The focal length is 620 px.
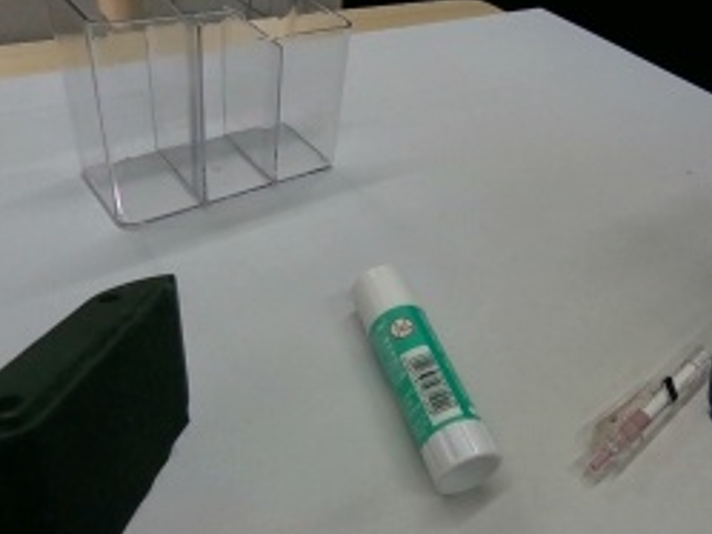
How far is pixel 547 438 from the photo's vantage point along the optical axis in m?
0.24

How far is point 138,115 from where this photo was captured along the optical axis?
274 millimetres

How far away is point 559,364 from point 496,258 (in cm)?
7.2

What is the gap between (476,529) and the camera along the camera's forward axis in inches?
8.26

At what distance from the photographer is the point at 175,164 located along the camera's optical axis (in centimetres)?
30.0

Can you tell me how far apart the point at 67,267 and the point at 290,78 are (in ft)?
0.45

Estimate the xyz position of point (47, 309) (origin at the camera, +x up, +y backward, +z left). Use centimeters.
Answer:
(-1.7, -25.9, 12.5)

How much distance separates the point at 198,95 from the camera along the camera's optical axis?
0.927 ft

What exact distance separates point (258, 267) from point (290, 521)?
125mm

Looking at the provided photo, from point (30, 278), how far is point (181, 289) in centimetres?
6.2

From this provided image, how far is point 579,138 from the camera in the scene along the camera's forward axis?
1.452ft

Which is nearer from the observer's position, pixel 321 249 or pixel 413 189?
pixel 321 249

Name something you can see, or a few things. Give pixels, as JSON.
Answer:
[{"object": "clear pen", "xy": [644, 415]}]

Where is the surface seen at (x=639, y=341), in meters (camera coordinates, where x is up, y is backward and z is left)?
(-0.036, -0.289, -0.136)

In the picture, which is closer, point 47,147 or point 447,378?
point 447,378

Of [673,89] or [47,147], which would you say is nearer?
[47,147]

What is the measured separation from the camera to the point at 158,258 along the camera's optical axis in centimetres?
29.0

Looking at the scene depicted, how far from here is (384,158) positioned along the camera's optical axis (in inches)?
15.07
